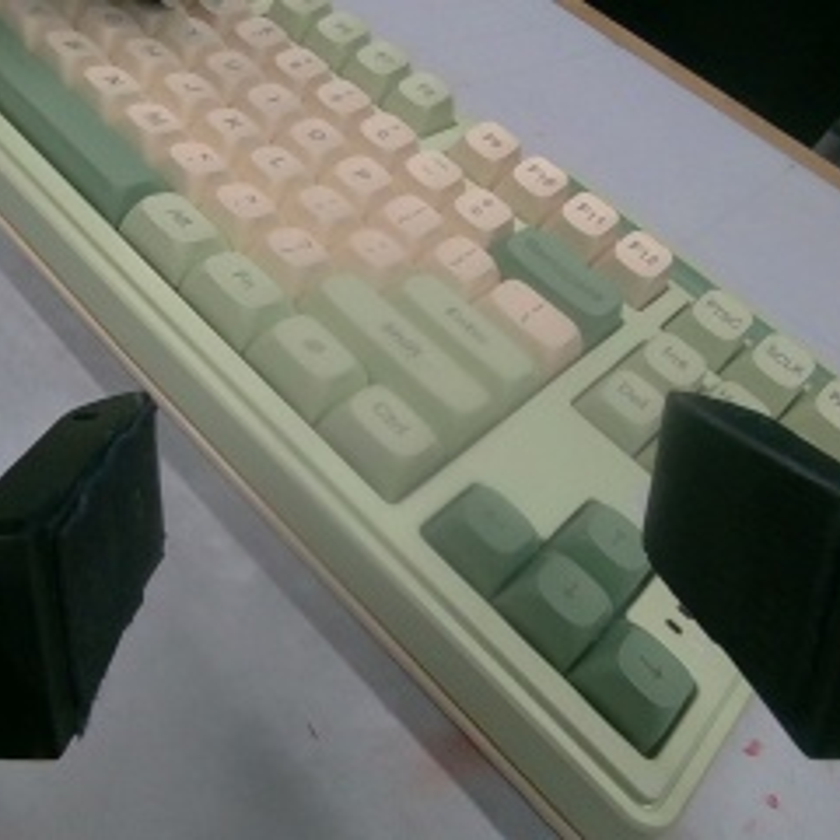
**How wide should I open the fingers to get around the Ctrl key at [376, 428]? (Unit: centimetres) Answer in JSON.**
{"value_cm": 2.1}

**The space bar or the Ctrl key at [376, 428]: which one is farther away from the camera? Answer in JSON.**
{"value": "space bar"}

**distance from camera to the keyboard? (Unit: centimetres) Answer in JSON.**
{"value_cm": 17.7}

